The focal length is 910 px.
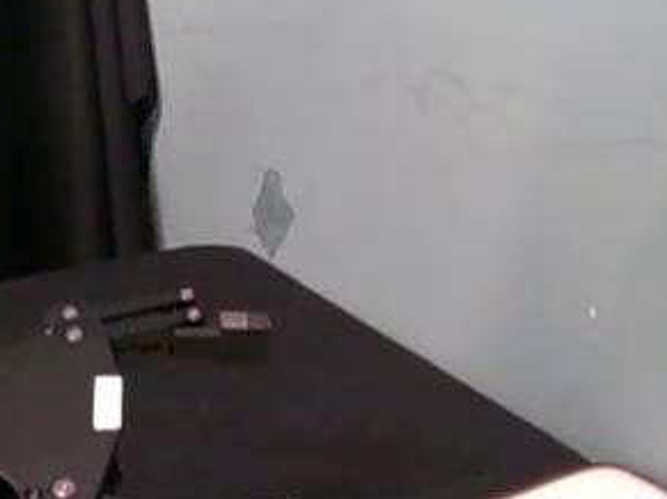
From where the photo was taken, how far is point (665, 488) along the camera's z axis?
45.8 cm

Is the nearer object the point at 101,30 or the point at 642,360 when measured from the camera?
the point at 642,360

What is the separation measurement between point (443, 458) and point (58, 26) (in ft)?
1.94

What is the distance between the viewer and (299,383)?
0.57 metres

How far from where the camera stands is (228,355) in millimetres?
319

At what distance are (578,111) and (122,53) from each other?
0.55 meters

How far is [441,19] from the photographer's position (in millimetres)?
542

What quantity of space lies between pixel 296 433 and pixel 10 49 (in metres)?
0.57

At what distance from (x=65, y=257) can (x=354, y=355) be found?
0.46 meters

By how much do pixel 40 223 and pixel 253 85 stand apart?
1.130 ft

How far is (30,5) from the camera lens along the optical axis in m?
0.88

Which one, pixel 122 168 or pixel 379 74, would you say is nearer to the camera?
pixel 379 74

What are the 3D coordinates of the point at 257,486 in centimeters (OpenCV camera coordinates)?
(-3.9, 12.2, 46.2)

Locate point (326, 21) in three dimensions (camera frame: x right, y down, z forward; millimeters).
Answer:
(-6, -162, 641)

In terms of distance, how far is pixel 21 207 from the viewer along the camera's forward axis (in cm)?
93.8

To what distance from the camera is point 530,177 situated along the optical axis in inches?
19.93

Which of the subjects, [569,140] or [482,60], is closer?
[569,140]

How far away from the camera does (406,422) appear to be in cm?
52.2

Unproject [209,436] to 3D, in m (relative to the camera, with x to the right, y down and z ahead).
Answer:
(-0.070, 0.106, 0.508)

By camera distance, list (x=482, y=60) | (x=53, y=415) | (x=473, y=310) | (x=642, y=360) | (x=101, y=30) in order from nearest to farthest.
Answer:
1. (x=53, y=415)
2. (x=642, y=360)
3. (x=482, y=60)
4. (x=473, y=310)
5. (x=101, y=30)

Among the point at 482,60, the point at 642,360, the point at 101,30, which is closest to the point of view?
the point at 642,360

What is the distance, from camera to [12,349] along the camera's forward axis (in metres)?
0.28

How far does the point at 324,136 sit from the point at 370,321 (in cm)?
14.2
